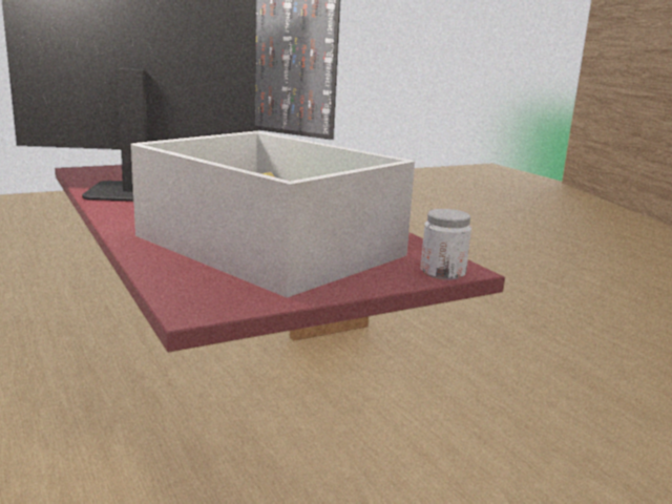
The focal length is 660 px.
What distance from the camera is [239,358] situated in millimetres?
2689

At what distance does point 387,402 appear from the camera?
2.429 m

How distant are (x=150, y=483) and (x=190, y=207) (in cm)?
116.7

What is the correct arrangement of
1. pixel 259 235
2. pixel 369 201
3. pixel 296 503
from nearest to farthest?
pixel 259 235
pixel 369 201
pixel 296 503

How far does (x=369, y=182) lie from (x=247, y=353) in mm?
1817

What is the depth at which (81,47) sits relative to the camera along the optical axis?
1.418 meters

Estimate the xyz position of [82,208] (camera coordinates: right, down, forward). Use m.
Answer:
(-0.536, -0.092, 1.382)

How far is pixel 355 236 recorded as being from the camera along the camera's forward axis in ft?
3.472

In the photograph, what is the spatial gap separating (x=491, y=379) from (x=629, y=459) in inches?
23.36

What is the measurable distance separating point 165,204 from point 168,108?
0.420 m

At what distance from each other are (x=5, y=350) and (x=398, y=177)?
7.131 feet

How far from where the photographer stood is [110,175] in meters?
1.691

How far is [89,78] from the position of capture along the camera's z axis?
4.718 feet

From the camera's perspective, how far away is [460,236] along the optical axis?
1.051 m

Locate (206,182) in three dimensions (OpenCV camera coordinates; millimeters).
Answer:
(-205, -110, 1041)

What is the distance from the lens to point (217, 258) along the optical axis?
1062mm

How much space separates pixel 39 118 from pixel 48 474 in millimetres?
1084

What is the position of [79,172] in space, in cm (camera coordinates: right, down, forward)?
(-67.0, -20.7, 170.8)

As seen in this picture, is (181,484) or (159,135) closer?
(159,135)

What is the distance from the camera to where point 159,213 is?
3.769 feet

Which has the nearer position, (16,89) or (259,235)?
(259,235)

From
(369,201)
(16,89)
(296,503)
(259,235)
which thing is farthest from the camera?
(296,503)

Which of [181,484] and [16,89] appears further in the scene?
[181,484]
